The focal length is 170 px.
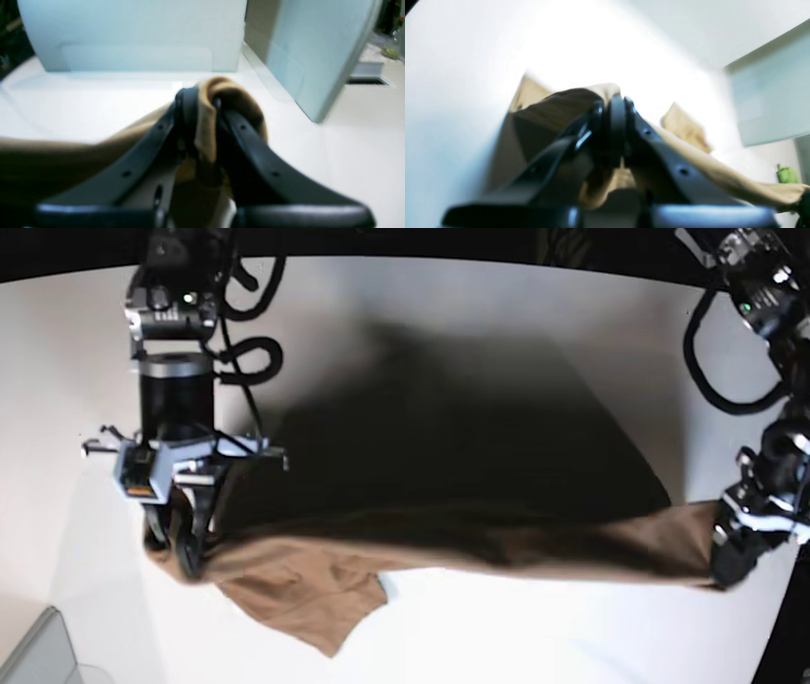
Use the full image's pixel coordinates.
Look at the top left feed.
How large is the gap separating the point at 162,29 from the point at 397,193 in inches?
27.86

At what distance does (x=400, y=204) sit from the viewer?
0.299m

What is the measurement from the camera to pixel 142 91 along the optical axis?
549 mm

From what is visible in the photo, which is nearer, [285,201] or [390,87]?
[285,201]

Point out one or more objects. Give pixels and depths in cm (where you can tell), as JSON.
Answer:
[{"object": "t-shirt", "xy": [228, 95]}, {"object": "table", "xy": [95, 102], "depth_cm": 49.6}]

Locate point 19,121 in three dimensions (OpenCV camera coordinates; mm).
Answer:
(-452, 18, 420)

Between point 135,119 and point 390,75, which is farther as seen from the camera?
point 390,75

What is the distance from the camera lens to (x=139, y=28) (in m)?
0.569

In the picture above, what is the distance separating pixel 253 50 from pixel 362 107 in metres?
0.482

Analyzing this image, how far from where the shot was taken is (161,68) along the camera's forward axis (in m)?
0.659

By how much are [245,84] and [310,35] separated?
229 mm

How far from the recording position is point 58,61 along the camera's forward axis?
2.069 feet

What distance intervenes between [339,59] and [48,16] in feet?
2.701

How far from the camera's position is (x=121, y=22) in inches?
21.91

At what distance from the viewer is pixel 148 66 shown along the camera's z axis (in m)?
0.654

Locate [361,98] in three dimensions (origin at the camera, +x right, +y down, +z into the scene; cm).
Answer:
(53.1, -5.4, 57.6)

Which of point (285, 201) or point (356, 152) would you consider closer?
point (285, 201)

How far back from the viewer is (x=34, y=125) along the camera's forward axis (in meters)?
0.413
